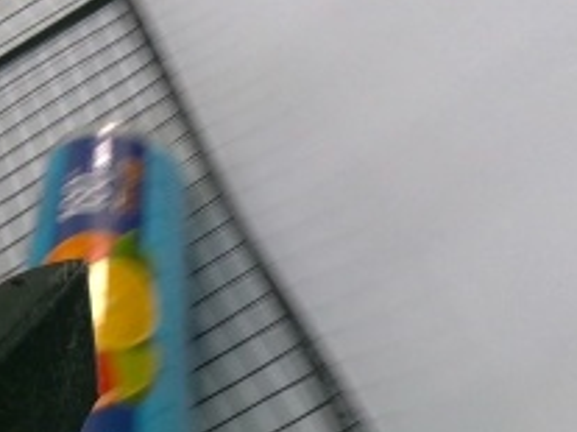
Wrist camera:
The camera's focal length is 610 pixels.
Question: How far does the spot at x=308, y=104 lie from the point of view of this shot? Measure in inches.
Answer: 11.3 inches

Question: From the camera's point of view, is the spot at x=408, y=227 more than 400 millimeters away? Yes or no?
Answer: no

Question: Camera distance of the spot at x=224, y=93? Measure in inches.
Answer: 11.9 inches

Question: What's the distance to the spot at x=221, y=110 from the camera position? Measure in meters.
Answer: 0.298 meters

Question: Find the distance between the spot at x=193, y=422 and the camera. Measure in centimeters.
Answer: 24.6 centimeters

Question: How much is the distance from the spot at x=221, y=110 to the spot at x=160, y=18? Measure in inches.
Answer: 2.8 inches

